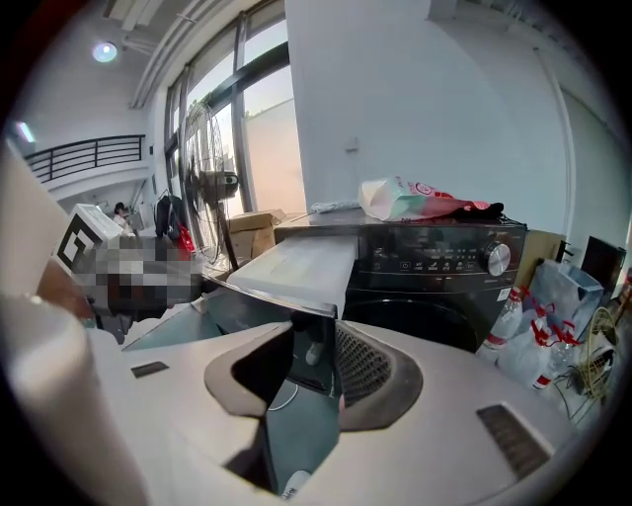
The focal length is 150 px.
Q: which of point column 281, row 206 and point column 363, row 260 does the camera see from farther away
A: point column 281, row 206
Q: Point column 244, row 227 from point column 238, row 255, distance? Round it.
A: 1 foot
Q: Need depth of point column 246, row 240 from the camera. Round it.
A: 4 feet
